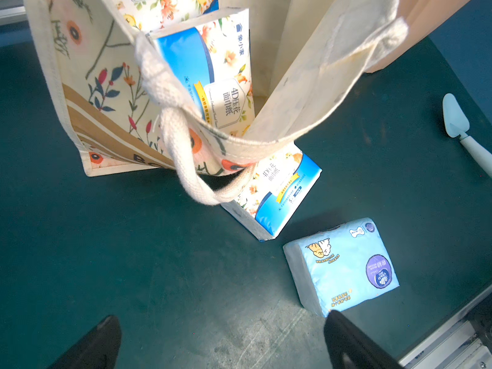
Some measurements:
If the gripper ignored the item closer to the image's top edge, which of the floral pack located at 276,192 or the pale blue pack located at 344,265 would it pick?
The pale blue pack
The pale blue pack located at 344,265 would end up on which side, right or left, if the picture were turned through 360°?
Right
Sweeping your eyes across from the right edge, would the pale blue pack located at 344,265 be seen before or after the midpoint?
Before
